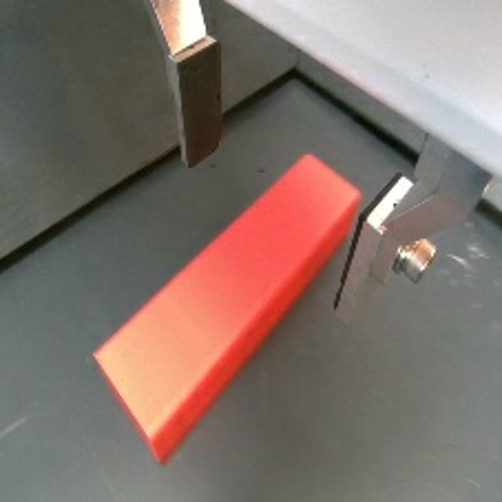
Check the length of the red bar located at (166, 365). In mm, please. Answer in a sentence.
Tip to tip, the red bar located at (166, 365) measures about 149 mm.

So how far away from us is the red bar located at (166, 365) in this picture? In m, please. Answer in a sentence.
The depth of the red bar located at (166, 365) is 0.145 m.

